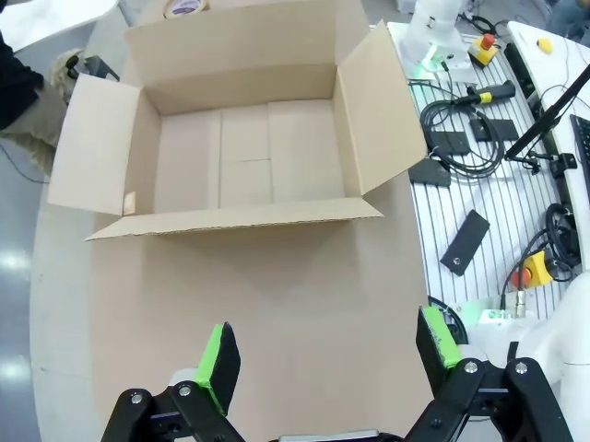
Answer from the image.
Along the viewing direction, how far away is the box located at [244, 157]? (Unit: m) Number only.
0.593
Determine the distance from pixel [538, 52] to the box located at [244, 157]. (Unit: m) Number only.
1.022
Is it pixel [538, 52] or pixel [93, 135] that's farther from the camera?
pixel [538, 52]
how far is it pixel [93, 135] to pixel [315, 38]
(Unit: m) Number only.
0.388
Pixel [546, 40] or pixel [256, 343], farther from camera?
pixel [546, 40]
